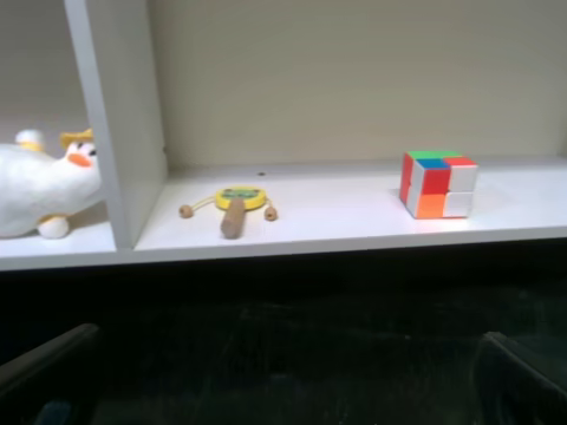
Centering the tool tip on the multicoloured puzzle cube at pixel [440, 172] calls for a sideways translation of 12.7 cm to the right.
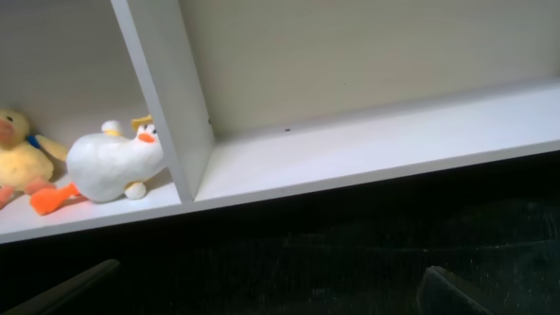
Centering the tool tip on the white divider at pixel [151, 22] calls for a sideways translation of 11.6 cm to the left.
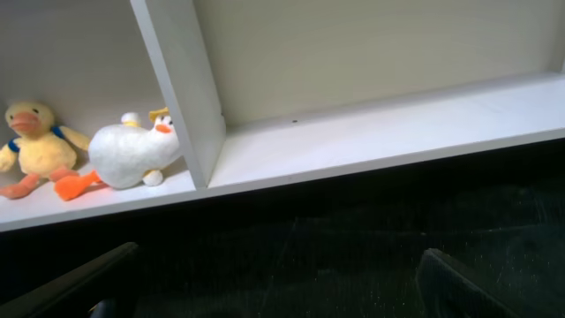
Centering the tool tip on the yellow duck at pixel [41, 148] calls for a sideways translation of 32.8 cm to the left.
